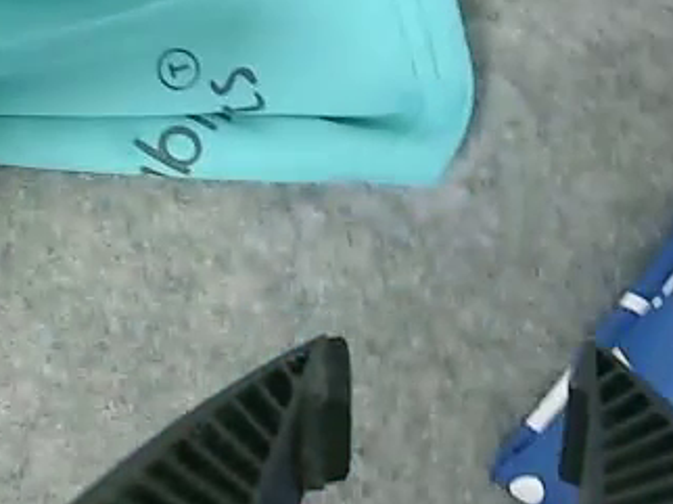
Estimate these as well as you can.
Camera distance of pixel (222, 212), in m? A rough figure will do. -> 0.29 m
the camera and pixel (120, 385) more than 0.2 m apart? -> yes
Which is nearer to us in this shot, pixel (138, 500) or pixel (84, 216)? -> pixel (138, 500)
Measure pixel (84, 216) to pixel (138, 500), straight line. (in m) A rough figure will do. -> 0.20 m
